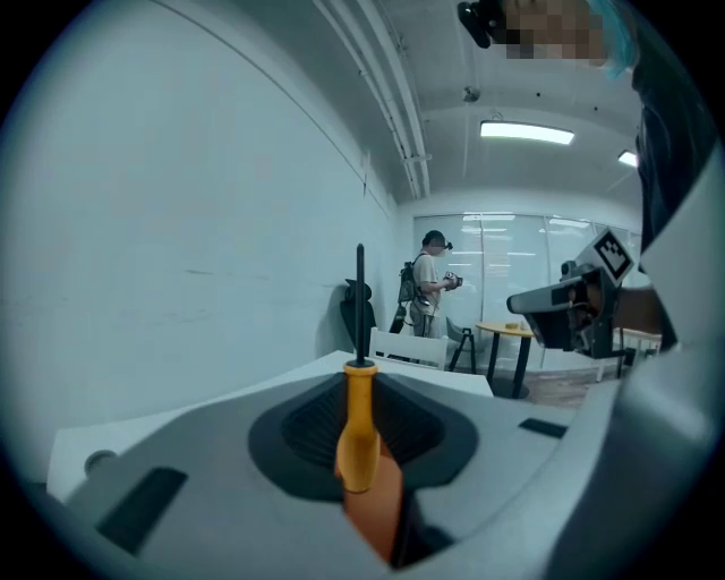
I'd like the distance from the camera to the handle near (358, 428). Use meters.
About 0.097 m.
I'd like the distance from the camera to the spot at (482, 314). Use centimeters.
About 218.8 cm.
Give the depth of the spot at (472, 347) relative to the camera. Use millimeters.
About 1720 mm.
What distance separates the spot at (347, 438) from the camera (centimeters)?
About 9.6 cm.
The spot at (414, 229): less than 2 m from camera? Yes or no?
No.
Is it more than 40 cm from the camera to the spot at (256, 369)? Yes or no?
Yes.
